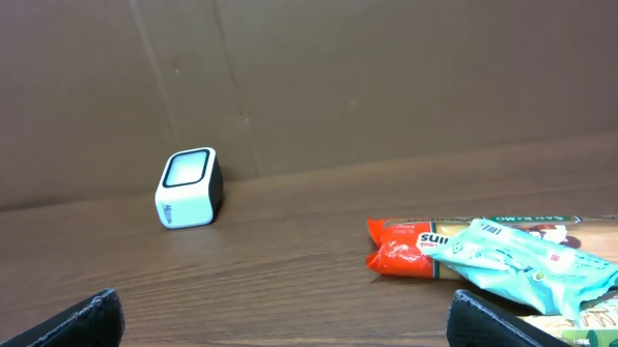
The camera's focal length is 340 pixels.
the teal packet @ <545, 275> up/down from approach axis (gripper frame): 91 millimeters down
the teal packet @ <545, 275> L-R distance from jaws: 192 millimeters right
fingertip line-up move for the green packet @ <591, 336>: 189 millimeters right; 98 millimeters down
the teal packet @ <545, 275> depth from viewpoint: 245 millimeters
